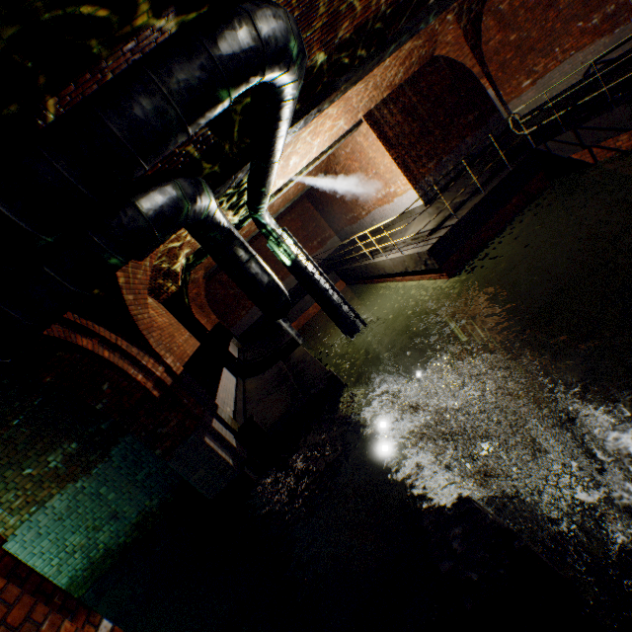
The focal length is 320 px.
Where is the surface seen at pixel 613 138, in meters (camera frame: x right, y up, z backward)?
(7.92, 4.72, -8.41)

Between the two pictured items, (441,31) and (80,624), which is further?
(441,31)

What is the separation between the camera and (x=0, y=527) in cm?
530

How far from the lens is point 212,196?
4.24 metres

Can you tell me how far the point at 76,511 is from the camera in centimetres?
557

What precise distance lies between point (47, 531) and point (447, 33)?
1665 centimetres

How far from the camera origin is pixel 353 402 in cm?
558

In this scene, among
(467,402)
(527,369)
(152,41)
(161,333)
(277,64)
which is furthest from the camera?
(467,402)

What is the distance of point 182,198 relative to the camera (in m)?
3.46

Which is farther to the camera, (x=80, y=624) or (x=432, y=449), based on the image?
(x=432, y=449)

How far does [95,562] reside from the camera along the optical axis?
572 centimetres

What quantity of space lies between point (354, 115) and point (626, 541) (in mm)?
12523

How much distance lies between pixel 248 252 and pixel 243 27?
304 cm

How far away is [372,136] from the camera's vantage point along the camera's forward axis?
11391mm

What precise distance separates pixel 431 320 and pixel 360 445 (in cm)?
927

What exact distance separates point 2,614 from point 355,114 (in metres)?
12.5

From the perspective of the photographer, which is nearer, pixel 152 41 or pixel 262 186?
pixel 152 41

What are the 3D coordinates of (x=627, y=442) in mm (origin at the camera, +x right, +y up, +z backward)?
(6944, -2828, -7043)

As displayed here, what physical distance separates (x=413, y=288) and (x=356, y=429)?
8430 millimetres

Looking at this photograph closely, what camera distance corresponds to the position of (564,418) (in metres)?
8.21

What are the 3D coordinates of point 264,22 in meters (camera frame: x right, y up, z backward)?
(-0.45, 2.55, -2.75)

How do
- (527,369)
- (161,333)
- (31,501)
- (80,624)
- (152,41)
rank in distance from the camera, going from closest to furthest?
1. (80,624)
2. (152,41)
3. (31,501)
4. (161,333)
5. (527,369)

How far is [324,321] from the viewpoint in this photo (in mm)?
19391
